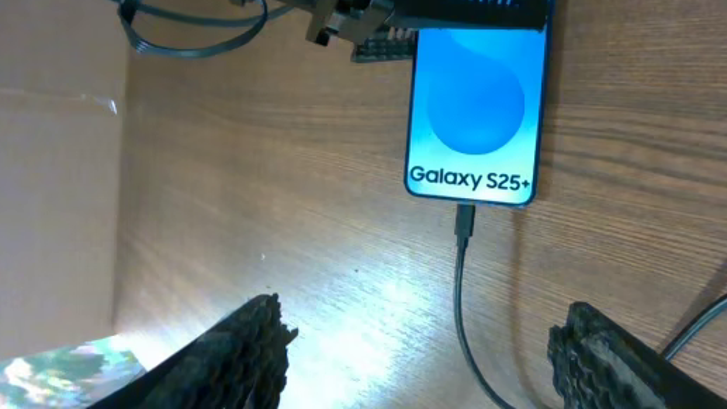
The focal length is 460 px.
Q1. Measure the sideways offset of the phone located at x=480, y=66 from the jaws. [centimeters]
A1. From here, 3.1 cm right.

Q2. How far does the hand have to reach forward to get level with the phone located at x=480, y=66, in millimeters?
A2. About 193 mm along the axis.

